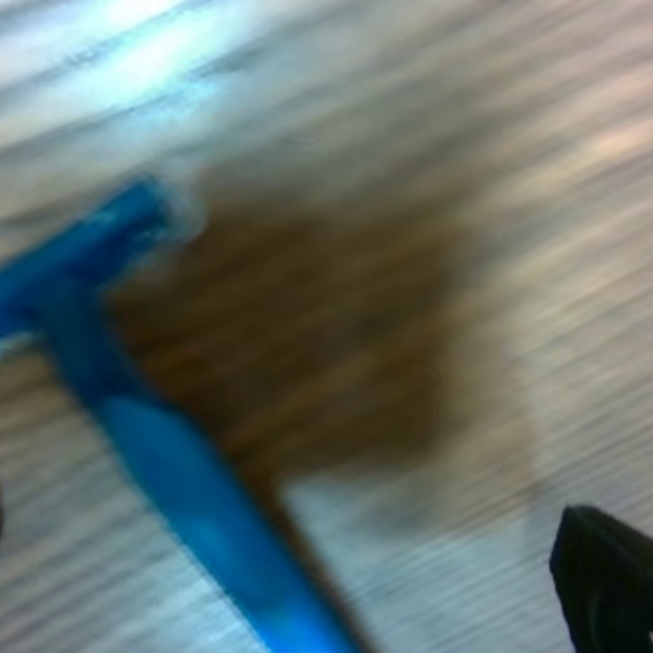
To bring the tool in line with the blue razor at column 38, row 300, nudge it left.
